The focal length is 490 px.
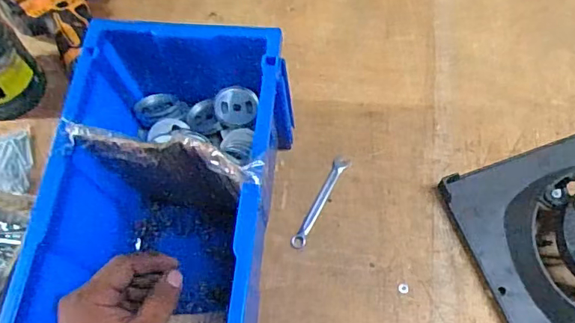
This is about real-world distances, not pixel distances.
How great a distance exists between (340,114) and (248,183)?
265 mm

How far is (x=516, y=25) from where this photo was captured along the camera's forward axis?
28.41 inches

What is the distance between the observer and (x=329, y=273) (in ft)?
1.92

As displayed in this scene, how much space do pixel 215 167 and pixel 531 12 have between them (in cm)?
55.4

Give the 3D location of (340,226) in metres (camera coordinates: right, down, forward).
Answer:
(0.067, 0.082, 0.606)

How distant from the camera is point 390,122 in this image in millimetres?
668

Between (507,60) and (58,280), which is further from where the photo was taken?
(507,60)

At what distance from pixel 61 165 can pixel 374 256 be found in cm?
34.8

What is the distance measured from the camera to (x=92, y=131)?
48.5 centimetres

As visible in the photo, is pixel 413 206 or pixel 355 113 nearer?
pixel 413 206

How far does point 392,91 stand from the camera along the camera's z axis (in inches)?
27.15

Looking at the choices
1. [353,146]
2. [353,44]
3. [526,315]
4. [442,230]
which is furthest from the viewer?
[353,44]

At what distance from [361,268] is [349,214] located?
0.07 m

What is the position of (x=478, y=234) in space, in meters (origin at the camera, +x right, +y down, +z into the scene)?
(0.231, 0.088, 0.567)

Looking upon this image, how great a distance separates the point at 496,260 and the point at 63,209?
0.46 meters

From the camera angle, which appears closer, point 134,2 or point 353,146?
point 353,146

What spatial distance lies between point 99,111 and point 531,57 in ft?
1.89

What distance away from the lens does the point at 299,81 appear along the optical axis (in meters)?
0.70

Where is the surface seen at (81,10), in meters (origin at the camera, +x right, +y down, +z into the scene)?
(-0.284, -0.209, 0.749)

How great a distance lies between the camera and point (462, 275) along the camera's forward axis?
0.56 m

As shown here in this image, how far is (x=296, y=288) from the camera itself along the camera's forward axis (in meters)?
0.58

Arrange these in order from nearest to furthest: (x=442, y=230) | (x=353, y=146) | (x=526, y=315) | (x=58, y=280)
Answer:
(x=58, y=280) < (x=526, y=315) < (x=442, y=230) < (x=353, y=146)

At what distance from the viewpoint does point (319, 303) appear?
570 millimetres
